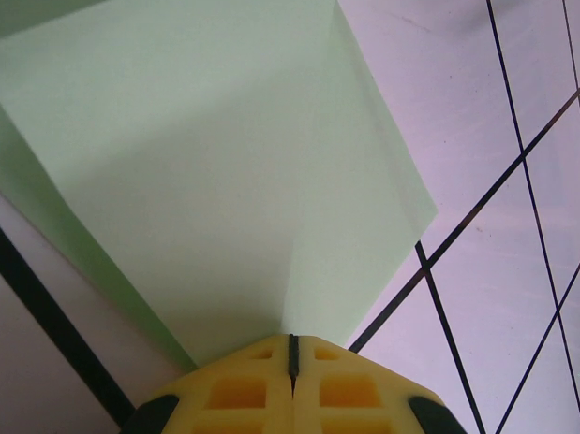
is the camera less than 4.1 cm away from the paper at (204, 180)
Return JSON. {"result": false}
Could you estimate how far point (551, 246) is from the camera, in cm? Round it. Return JSON. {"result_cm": 21}
In terms of depth, which comes first from the camera: point (414, 363) or point (473, 136)? Return JSON. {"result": "point (414, 363)"}
How far into the scene is point (558, 81), counting from the camera, in cm? Round it. Return JSON. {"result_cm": 22}
Give me the depth of point (47, 322). Give it in cm. Round it. Return JSON. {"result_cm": 7}
What's the distance between point (390, 19) and point (47, 322), in cm? Round it. Return JSON. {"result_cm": 13}
Give me the depth of point (312, 77). Give it in cm. Round it. Return JSON. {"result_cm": 10}
How far is point (390, 19) from me, looking through this camera, in cm? Round it. Return JSON. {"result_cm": 12}
